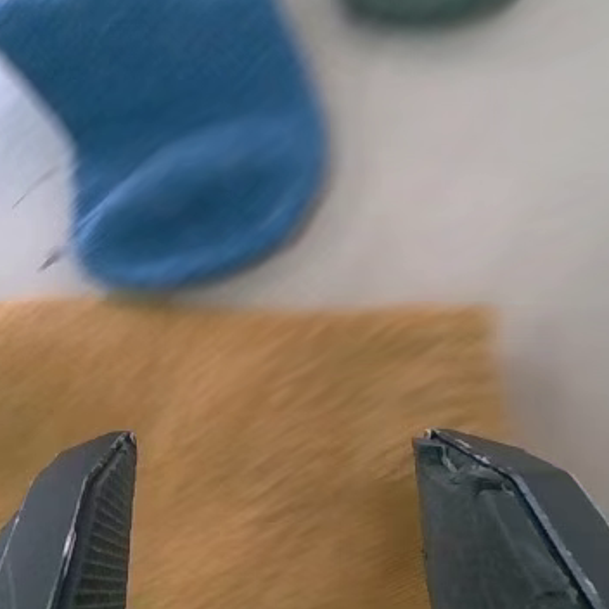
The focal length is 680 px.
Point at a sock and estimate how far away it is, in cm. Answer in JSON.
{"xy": [168, 68], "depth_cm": 19.3}
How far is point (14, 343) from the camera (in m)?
0.17
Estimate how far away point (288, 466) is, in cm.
13.7
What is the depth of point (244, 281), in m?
0.18
